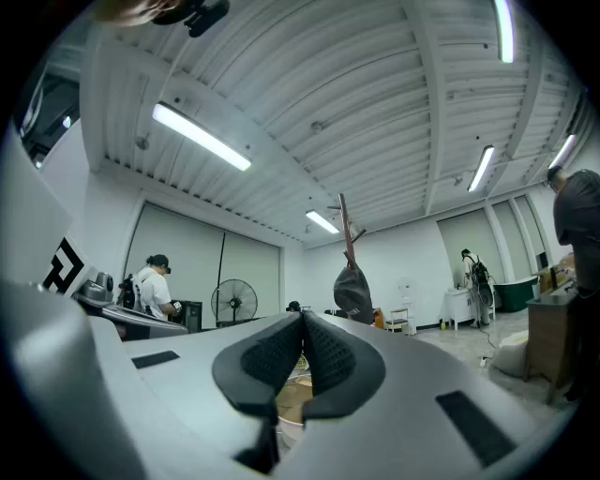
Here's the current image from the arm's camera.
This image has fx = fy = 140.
In terms of distance from the camera, by what margin does the surface at [389, 295] exceed the surface at [363, 139]? [meters] Answer in JSON. Answer: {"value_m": 1.90}
The surface at [262, 182]: more than 1 m from the lens or not? Answer in JSON. Answer: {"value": true}
What's nearer the camera in this picture, the surface at [380, 172] or the surface at [376, 261]? Answer in JSON. Answer: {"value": "surface at [380, 172]"}
What's the z-distance of the surface at [375, 134] from the camera? [meters] Answer in JSON. Answer: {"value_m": 1.83}
Where along the depth axis is the surface at [277, 199], counting from the camera? [meters] Answer in JSON. Answer: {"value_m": 3.36}
Q: distance between the surface at [376, 261] and the surface at [262, 182]? [meters] Answer in JSON. Answer: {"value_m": 4.17}
From the surface at [363, 139], how far is the surface at [277, 199]? [meters] Answer in JSON. Answer: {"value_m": 2.25}
